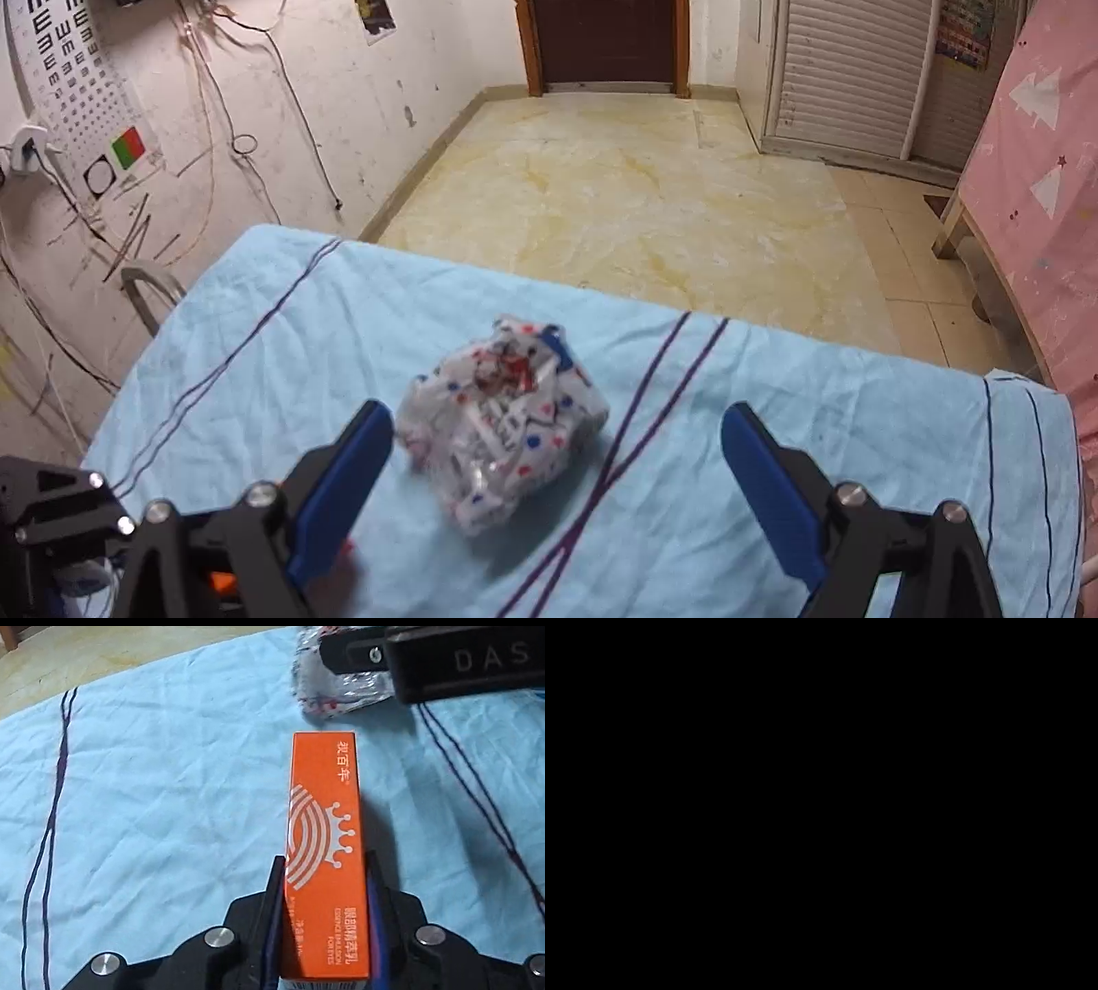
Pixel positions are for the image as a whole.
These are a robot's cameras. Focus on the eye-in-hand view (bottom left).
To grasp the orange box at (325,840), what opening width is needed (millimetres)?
Approx. 24 millimetres.
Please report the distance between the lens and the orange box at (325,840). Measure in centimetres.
Approx. 11.4 centimetres.
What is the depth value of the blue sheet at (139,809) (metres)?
Approx. 0.153 metres.
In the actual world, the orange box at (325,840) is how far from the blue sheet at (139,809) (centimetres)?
Approx. 9.2 centimetres.
